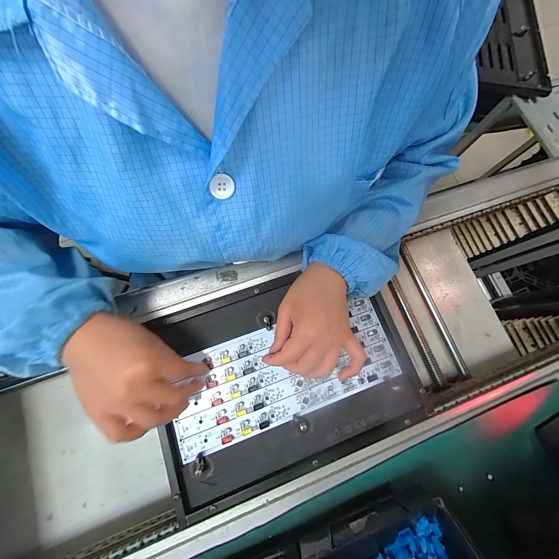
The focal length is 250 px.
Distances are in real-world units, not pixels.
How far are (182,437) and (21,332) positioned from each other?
20.4 centimetres

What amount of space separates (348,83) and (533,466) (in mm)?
485

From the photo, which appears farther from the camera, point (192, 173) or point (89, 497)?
point (89, 497)

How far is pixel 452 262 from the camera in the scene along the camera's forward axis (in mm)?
495

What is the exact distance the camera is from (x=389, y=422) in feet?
1.04

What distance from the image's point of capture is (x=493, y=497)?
302mm

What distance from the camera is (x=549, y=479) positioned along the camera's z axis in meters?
0.31

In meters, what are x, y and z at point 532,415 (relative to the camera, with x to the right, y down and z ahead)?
(0.335, 0.180, 0.328)

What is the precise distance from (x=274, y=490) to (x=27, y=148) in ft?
1.33

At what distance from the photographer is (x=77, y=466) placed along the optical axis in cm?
38.7

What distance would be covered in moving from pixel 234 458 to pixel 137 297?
23.8cm

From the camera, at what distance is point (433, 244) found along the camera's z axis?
0.50 metres

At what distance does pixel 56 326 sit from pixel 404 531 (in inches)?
15.58

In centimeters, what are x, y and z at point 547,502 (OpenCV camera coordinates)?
(32.4, 26.9, 29.8)

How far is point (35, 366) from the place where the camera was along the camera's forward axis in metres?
0.25

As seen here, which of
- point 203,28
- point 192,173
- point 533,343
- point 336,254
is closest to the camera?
point 203,28

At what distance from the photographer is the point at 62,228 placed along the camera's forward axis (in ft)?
0.76

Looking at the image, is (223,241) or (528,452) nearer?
(223,241)

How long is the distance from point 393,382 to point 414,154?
0.945ft

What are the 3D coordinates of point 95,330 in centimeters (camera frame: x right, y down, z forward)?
(-17.9, 5.0, 24.1)

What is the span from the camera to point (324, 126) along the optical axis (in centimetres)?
18.4

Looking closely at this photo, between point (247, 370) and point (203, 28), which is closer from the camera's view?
point (203, 28)

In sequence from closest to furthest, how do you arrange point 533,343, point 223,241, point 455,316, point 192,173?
point 192,173, point 223,241, point 455,316, point 533,343
